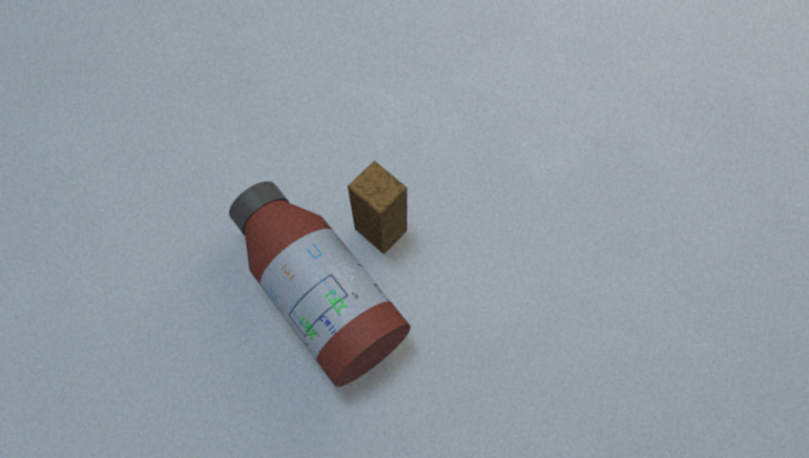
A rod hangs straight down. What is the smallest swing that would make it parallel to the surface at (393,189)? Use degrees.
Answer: 89
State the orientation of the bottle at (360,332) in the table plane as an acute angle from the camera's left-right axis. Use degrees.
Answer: 52
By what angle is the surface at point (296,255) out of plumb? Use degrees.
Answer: 85
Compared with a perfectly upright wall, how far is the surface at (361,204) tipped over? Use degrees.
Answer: 1
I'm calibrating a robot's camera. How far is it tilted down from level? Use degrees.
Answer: 67
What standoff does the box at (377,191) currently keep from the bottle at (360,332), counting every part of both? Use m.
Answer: 0.014
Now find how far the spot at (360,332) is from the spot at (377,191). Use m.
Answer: 0.069
